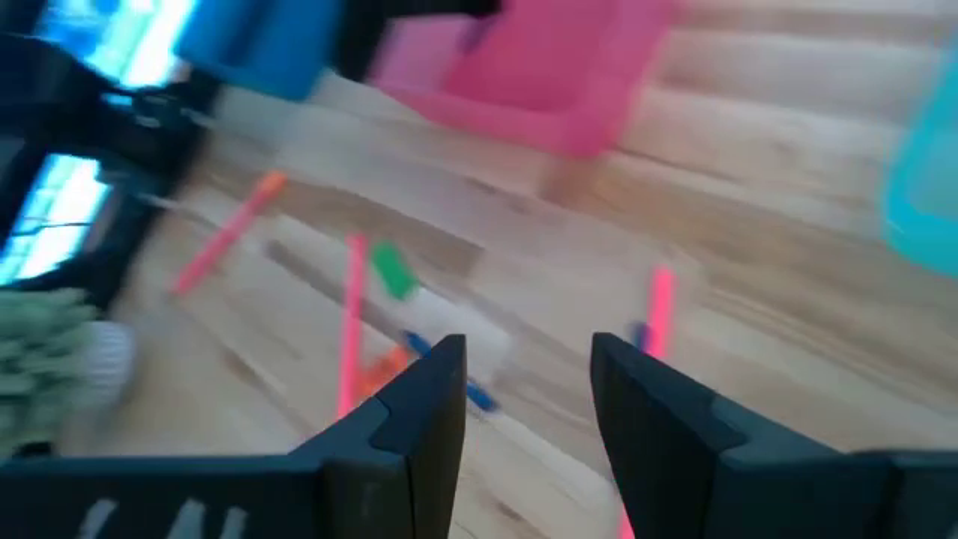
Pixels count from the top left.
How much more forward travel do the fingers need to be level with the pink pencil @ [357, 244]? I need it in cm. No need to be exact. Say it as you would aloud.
twenty-nine centimetres
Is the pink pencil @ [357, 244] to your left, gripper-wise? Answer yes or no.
yes
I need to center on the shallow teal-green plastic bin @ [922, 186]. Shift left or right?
right
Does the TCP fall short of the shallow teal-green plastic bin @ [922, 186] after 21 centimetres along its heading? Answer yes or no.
no
